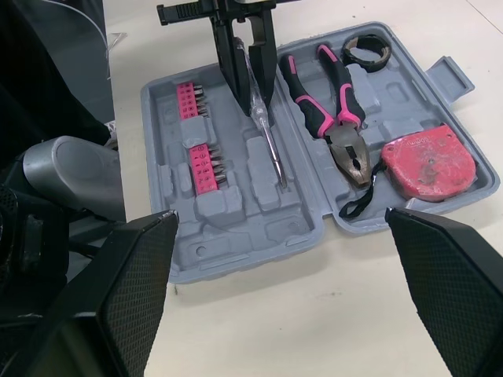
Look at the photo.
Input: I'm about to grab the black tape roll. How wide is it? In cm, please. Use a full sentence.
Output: The real-world width of the black tape roll is close to 4.4cm.
